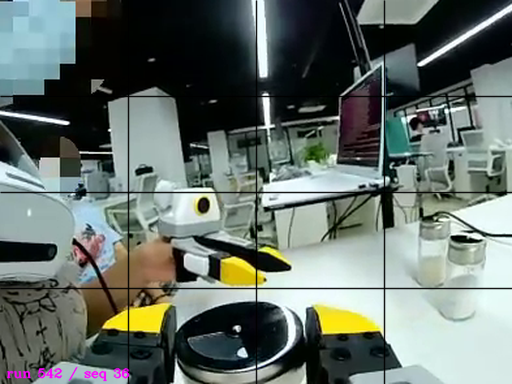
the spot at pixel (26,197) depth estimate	0.14 m
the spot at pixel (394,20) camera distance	2.64 m
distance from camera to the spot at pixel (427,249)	0.30 m
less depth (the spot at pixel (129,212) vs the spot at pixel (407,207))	The spot at pixel (407,207)
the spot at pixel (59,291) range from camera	0.20 m
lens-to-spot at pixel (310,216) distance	2.08 m
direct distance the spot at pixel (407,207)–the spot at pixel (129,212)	2.57 m
